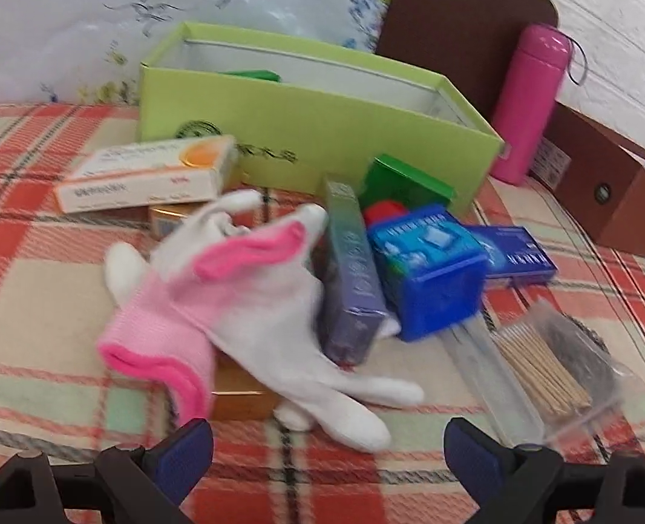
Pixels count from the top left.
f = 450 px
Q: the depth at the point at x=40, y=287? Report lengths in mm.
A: 221 millimeters.
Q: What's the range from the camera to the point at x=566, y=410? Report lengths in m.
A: 0.230 meters.
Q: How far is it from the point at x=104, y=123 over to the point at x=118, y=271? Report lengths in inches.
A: 9.1 inches.
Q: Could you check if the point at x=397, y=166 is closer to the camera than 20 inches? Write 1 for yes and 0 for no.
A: 1
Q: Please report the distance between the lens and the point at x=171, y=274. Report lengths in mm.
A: 179 millimeters.
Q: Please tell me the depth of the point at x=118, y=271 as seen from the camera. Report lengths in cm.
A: 22.9 centimeters.
